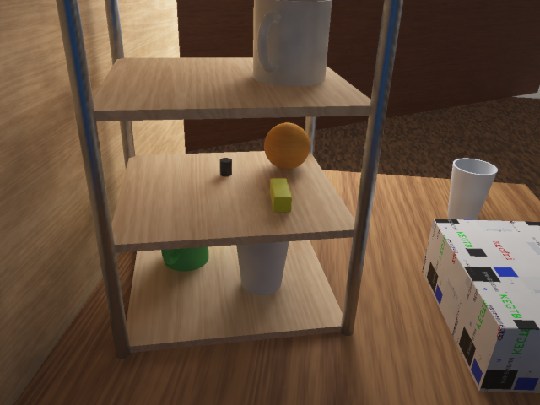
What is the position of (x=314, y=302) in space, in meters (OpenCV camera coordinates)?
(0.057, 0.130, 0.601)

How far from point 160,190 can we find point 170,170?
6.2cm

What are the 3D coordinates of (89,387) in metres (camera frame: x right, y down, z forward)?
(-0.188, 0.193, 0.484)

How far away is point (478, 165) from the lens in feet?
2.681

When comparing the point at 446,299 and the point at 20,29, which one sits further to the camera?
the point at 446,299

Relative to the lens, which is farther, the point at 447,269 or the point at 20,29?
the point at 447,269

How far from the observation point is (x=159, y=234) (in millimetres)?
479

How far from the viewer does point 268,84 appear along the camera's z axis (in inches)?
19.59

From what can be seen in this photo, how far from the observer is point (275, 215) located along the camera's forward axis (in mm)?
523

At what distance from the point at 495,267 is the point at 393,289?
145 mm

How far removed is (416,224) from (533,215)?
23.2cm

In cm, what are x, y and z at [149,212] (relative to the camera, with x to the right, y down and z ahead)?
(-13.5, 1.1, 52.1)

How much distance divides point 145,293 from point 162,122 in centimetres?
37.4

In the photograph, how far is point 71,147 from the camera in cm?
54.7

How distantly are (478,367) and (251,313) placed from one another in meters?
0.263

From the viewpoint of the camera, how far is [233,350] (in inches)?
21.10

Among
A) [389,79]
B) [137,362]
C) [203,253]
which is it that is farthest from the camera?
[203,253]

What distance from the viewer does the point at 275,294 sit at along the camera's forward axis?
24.10 inches

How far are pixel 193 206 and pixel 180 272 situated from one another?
151 millimetres

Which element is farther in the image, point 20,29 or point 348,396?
point 348,396

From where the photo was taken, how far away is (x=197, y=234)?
48.3 centimetres

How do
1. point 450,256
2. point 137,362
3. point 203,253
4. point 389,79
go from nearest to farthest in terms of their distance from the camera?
1. point 389,79
2. point 137,362
3. point 450,256
4. point 203,253

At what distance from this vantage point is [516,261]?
0.555 metres
